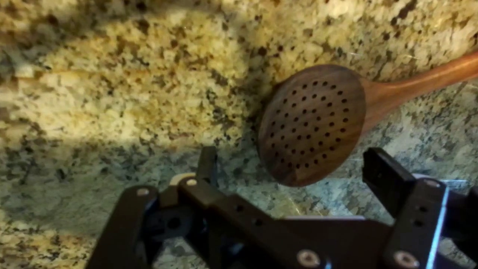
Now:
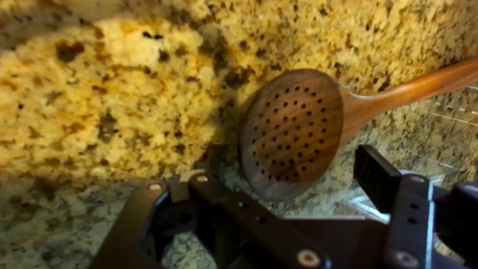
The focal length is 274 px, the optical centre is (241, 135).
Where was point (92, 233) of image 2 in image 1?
[42, 103]
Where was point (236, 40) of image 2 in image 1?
out of view
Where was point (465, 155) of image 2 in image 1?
out of view
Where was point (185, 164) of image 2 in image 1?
[149, 48]
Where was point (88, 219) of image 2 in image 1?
[36, 85]
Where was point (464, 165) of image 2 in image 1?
out of view
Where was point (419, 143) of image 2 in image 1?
[445, 97]
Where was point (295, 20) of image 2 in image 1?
out of view
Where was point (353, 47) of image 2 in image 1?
out of view
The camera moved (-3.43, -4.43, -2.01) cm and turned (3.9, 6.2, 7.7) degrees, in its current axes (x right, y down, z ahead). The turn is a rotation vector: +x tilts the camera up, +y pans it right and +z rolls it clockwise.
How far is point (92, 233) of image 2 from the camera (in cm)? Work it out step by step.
Match in image 1: (42, 103)
Lens distortion: small
Without the rotation = (42, 103) rotated by (-3.9, -6.2, -7.7) degrees = (-8, 151)
Parallax in x = -8 - 92 = -100 px
Pixels from centre = -8 - 241 = -249 px
Depth = (focal length · move right - pixels from centre · move ahead) / parallax = (274 · (-3.43) - (-249) · (-2.01)) / (-100) = (-939.82 - 500.49) / (-100) = -1440.31 / (-100) = 14.4 cm
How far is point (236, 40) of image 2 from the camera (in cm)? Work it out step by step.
Match in image 1: out of view, so can't triangulate
Depth ≈ 14.6 cm
